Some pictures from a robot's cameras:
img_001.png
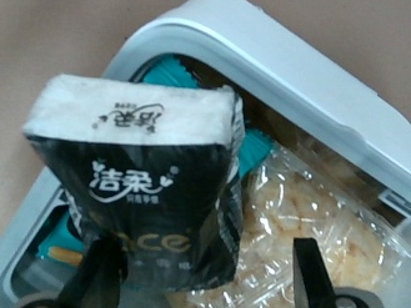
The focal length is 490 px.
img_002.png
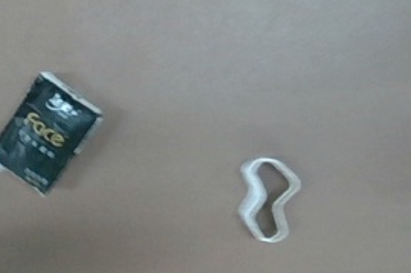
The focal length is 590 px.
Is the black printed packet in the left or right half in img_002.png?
left
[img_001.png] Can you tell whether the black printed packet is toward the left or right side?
left
